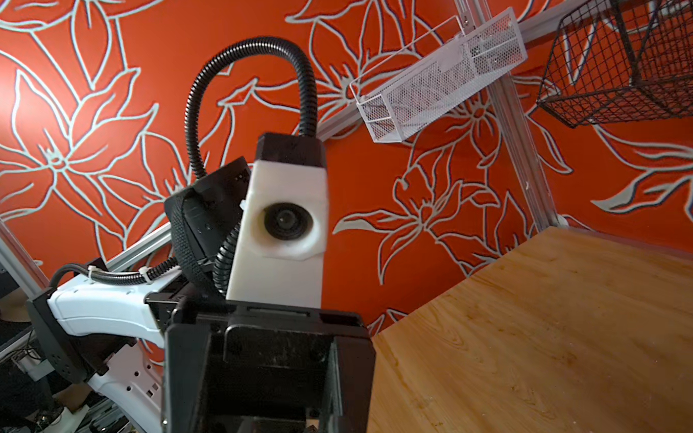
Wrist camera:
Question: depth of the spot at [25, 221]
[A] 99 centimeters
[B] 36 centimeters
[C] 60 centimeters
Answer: [C] 60 centimeters

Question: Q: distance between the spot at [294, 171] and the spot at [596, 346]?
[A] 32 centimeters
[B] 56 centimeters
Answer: [B] 56 centimeters

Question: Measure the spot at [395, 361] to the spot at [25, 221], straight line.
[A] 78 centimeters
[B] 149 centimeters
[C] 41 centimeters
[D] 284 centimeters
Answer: [A] 78 centimeters

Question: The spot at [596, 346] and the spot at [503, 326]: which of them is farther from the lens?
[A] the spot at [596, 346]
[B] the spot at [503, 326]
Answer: [B] the spot at [503, 326]

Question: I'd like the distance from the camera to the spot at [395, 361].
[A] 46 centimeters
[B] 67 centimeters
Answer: [B] 67 centimeters

